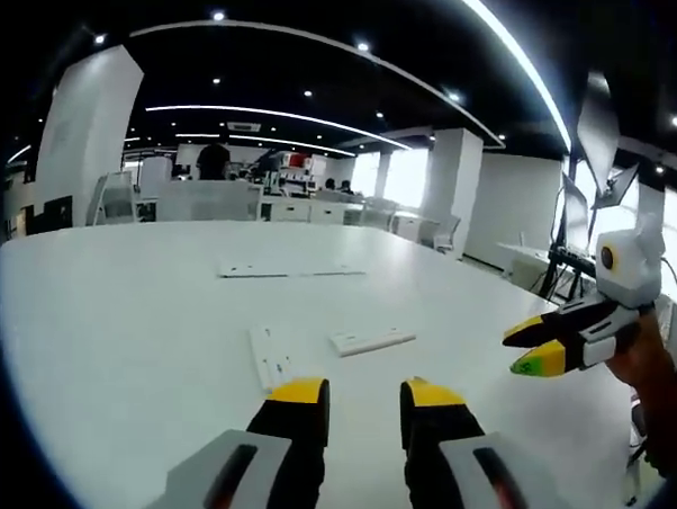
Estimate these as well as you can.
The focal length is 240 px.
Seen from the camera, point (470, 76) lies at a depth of 2.11 m.
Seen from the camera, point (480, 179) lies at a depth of 4.61 m.
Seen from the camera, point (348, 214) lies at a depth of 2.79 m.
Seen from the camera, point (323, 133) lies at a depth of 5.63 m.
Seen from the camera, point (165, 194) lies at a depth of 0.87 m.
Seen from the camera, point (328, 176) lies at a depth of 5.66 m.
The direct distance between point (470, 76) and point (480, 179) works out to 3.03 m.
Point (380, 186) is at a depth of 5.62 m.
